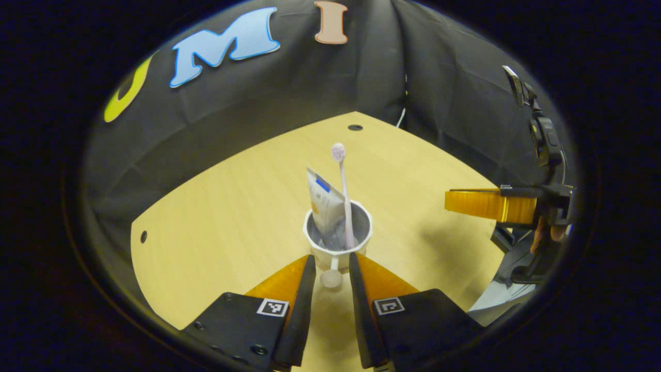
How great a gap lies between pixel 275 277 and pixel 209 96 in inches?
20.25

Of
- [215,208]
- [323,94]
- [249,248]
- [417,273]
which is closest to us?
[417,273]

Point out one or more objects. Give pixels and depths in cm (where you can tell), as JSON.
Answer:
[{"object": "wooden table", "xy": [221, 221], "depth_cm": 25.6}, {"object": "toothpaste tube", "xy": [324, 206]}, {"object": "pale toothbrush", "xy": [348, 218]}]

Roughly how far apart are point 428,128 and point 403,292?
677 mm

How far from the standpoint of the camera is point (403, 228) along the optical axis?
0.226 m

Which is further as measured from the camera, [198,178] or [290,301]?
[198,178]

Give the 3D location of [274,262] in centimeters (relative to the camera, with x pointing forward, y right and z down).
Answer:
(20.3, -8.0, 12.2)

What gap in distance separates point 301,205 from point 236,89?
0.417 metres

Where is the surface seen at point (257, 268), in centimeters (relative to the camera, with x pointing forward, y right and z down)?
(19.4, -10.5, 13.3)

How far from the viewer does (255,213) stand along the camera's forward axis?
26.7cm

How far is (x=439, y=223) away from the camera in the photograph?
0.728 feet

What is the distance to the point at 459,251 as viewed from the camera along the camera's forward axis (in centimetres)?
18.2

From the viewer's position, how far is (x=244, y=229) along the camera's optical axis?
0.243 m

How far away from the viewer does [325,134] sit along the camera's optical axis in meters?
0.436

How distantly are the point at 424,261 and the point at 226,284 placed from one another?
0.296 meters

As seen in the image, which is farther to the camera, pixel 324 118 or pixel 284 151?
pixel 324 118

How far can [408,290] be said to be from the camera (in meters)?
0.072

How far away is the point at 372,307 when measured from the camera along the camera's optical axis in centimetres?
6.1
